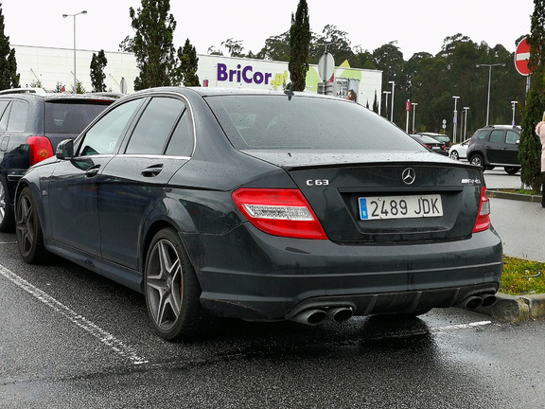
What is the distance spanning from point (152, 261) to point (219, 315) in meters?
0.76

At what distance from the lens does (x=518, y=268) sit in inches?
274

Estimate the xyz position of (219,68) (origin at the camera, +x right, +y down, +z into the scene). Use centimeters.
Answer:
(-422, -1090, 6033)

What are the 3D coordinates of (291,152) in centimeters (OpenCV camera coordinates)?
(11, -29, 422)

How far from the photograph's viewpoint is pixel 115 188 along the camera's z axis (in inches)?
201

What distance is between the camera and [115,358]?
166 inches

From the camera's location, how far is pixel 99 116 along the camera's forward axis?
6107 millimetres

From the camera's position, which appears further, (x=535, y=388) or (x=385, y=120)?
(x=385, y=120)

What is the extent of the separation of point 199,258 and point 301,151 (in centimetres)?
84

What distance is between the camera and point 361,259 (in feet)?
12.7

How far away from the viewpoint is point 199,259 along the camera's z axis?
13.5 feet

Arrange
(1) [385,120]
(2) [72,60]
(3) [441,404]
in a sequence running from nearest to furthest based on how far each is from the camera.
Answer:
(3) [441,404] → (1) [385,120] → (2) [72,60]

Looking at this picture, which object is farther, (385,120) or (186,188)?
(385,120)

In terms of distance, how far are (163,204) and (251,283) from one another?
2.97ft

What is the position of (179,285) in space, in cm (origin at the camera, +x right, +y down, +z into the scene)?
(-55, 48, 447)

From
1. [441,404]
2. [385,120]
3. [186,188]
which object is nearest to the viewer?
[441,404]

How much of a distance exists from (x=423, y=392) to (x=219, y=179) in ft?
5.07

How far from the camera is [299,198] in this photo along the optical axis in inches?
152

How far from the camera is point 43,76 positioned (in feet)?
188

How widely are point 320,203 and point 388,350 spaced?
47.3 inches

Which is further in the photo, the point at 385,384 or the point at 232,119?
the point at 232,119

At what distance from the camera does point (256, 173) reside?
12.9 feet

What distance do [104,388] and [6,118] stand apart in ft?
22.5
